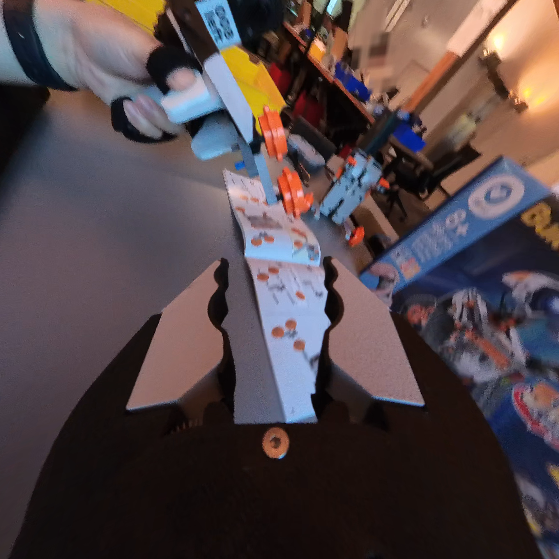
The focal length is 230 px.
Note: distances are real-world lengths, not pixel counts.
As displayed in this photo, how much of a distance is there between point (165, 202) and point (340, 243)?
0.294 metres

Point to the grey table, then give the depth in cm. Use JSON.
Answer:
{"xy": [90, 226], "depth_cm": 21.7}

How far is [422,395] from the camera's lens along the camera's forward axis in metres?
0.063

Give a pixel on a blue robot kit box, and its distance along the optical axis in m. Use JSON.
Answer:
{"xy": [484, 302], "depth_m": 0.249}

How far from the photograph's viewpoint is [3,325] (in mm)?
150

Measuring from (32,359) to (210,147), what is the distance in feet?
0.672

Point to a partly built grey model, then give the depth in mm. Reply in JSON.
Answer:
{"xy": [348, 187], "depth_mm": 420}

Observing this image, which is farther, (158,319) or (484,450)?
(158,319)

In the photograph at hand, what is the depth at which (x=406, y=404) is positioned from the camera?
0.201 feet

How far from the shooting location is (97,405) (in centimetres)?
6.1

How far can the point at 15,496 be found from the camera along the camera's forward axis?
0.381 ft

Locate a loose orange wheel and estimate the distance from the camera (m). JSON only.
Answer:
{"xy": [357, 234], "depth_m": 0.426}

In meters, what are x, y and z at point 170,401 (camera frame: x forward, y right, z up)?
(0.062, -0.029, -0.032)

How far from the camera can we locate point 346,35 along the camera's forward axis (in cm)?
258.9

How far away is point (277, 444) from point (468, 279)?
301mm

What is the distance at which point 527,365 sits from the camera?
217 millimetres

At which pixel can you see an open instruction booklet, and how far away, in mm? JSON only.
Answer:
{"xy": [287, 290], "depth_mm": 288}

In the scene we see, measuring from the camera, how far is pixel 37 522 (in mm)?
43

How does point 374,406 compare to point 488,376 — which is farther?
point 488,376

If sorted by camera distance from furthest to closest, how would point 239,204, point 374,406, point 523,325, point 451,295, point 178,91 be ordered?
point 239,204, point 451,295, point 523,325, point 178,91, point 374,406

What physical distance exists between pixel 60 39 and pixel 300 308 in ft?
1.057

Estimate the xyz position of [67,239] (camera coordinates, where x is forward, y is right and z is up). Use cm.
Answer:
(20.0, -18.1, 3.4)

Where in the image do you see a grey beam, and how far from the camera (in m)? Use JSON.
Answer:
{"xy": [257, 169], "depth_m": 0.180}
